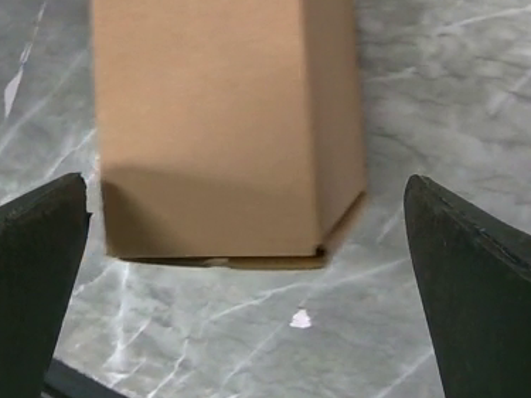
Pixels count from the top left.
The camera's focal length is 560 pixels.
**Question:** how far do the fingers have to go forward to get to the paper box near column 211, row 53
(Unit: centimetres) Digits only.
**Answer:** 2.5

